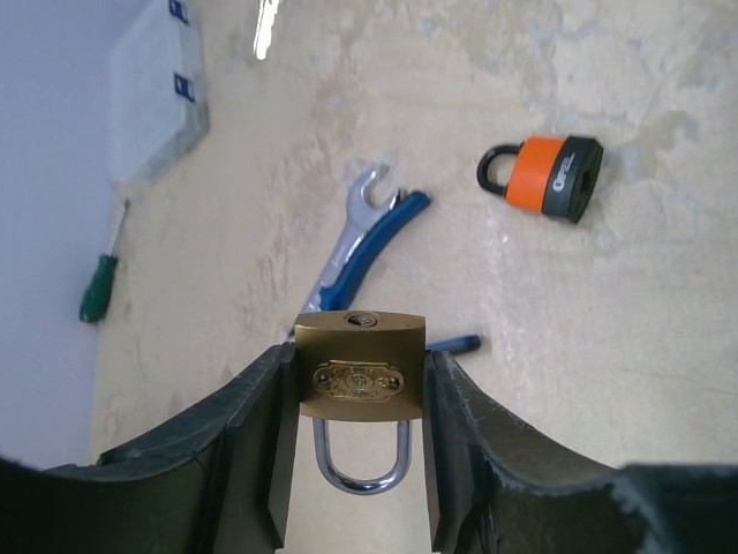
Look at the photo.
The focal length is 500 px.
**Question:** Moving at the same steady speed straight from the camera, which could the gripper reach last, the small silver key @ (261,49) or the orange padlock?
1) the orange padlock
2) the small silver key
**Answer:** 2

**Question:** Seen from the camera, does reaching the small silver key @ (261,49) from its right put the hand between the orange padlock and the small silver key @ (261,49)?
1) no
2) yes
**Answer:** 2

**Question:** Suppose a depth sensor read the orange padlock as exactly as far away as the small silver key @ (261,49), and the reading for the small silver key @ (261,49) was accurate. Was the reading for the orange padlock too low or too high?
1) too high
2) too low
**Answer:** 1

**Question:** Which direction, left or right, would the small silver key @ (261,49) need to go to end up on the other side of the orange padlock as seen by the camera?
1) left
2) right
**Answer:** 2

